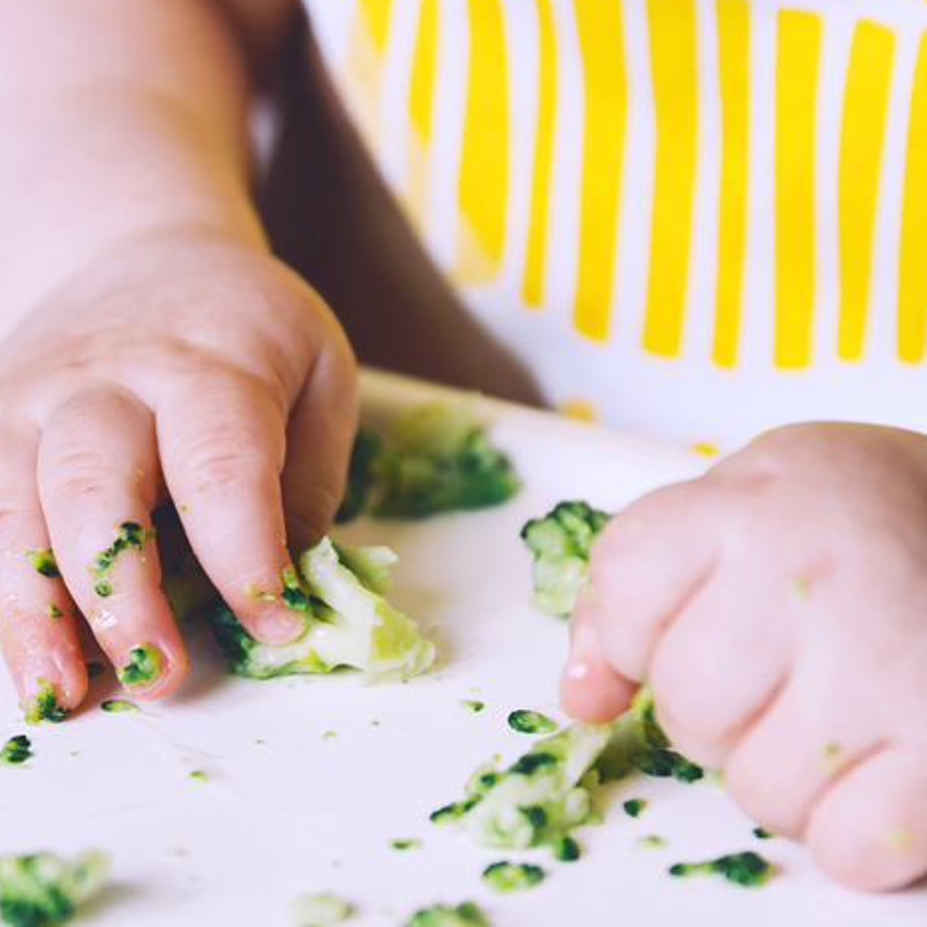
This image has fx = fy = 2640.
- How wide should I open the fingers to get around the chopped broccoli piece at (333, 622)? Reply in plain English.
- Best guess: 0.017 m.
